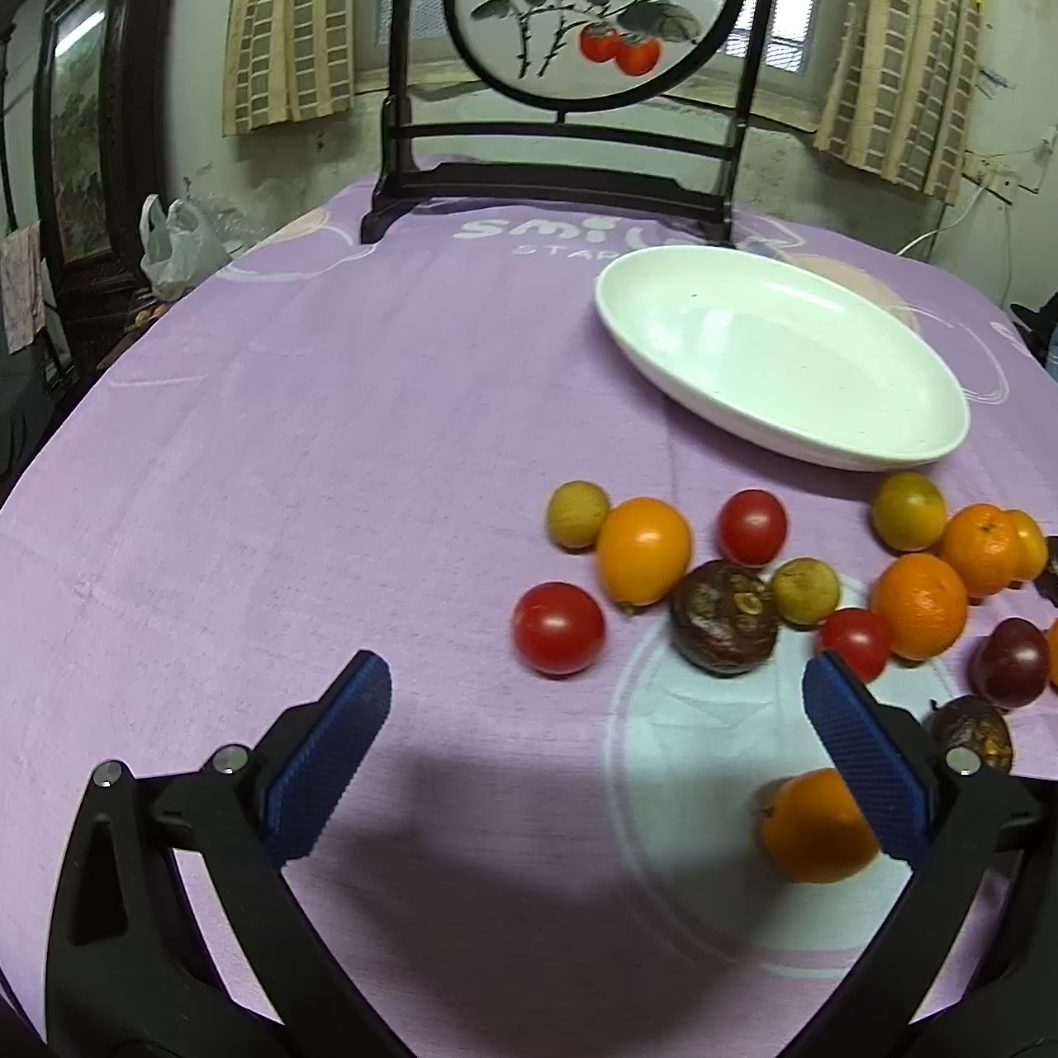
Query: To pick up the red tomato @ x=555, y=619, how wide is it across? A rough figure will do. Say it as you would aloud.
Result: three centimetres
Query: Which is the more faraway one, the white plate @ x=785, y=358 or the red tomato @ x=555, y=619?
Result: the white plate
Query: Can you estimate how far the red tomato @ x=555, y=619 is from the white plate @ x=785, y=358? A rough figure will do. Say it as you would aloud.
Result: twenty-five centimetres
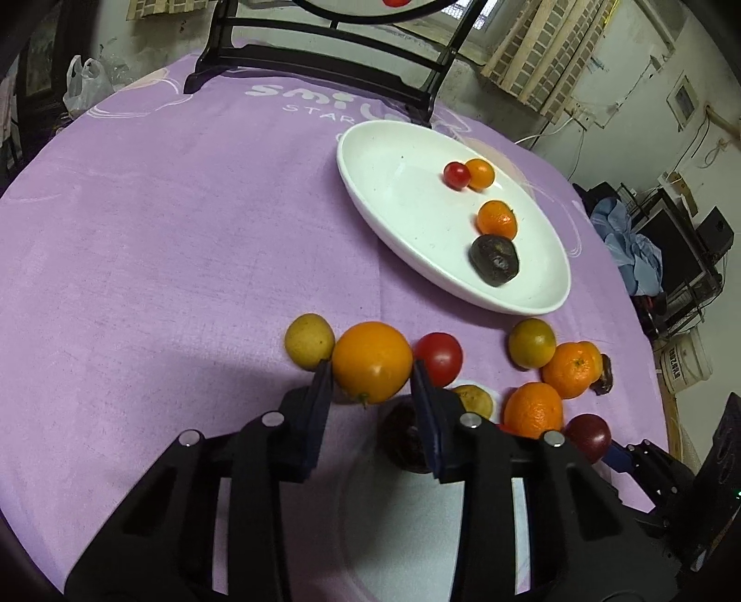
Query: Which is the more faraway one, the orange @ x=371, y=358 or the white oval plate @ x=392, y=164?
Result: the white oval plate
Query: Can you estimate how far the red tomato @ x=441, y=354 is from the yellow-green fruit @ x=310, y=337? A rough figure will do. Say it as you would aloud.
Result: seven centimetres
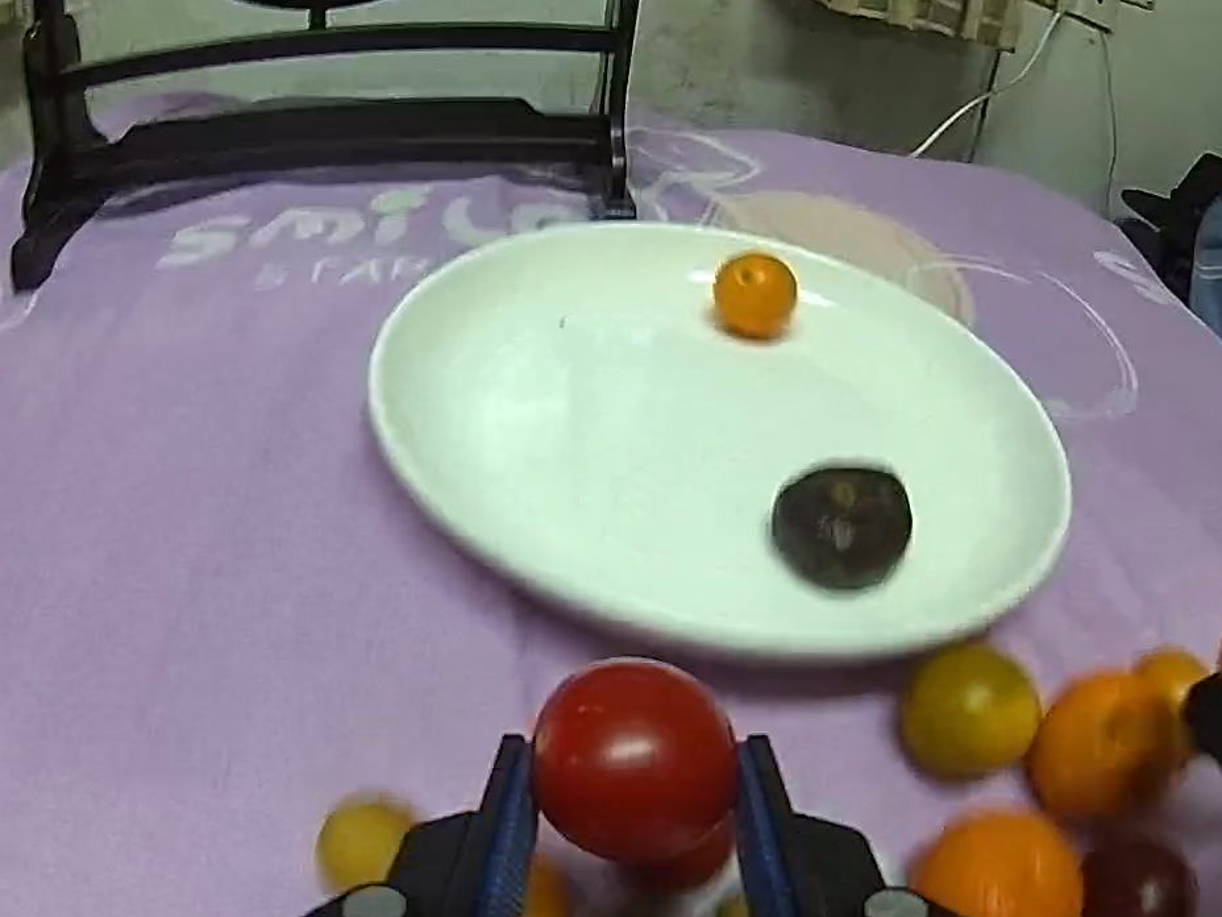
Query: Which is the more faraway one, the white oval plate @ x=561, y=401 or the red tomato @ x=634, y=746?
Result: the white oval plate
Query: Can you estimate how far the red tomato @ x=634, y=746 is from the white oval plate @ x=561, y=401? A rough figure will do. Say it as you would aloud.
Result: twenty-two centimetres
